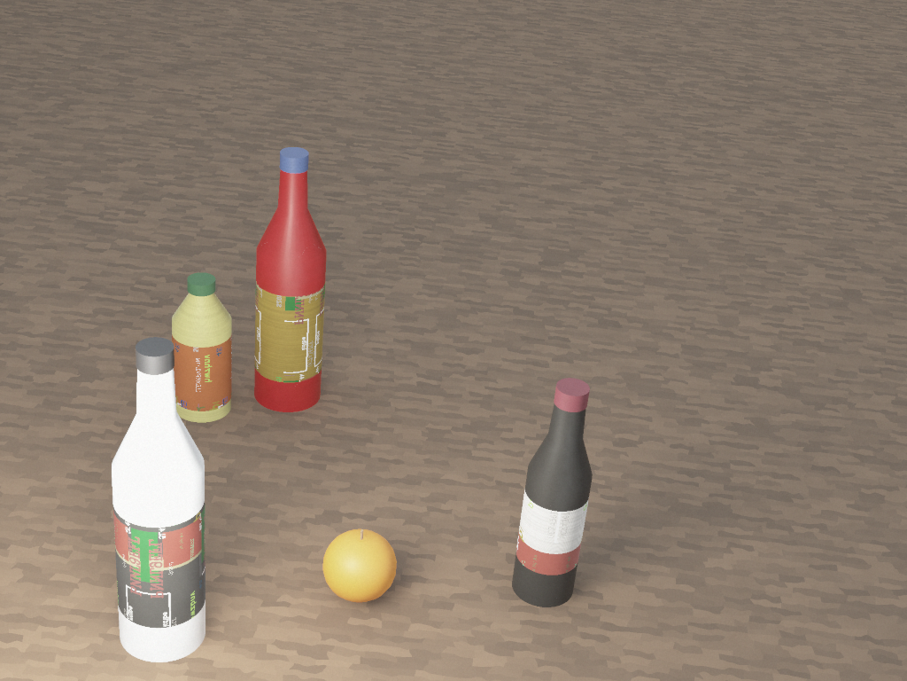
Between the bottle @ <202, 352> and the spot at <330, 309>, how much farther out is the latter? Use m.
Answer: 0.29m.
distance from camera to the spot at <647, 318>? Use m.
Answer: 1.83m.
Work out how far the spot at <208, 509> is from the camera's viewpoint. Use m.
Answer: 1.41m.
please estimate depth for the spot at <286, 361>
Use m.
Answer: 1.53m.
